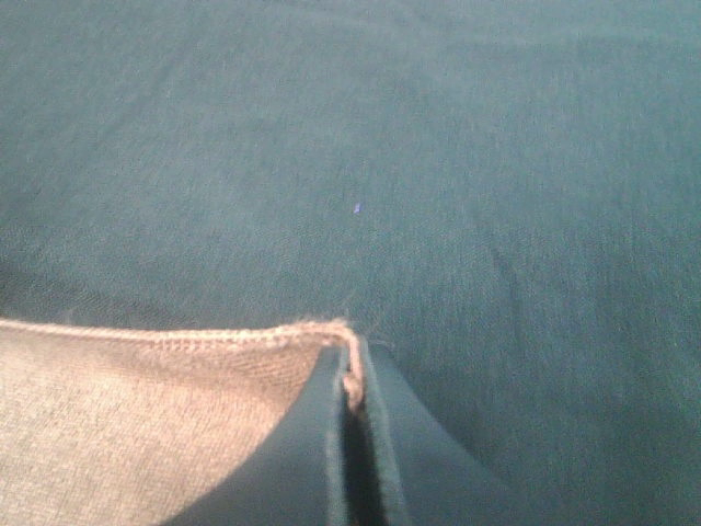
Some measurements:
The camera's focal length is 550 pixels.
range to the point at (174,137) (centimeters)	33.0
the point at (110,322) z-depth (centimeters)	25.6
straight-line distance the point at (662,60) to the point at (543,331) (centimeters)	23.1
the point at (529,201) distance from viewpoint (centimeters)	29.7
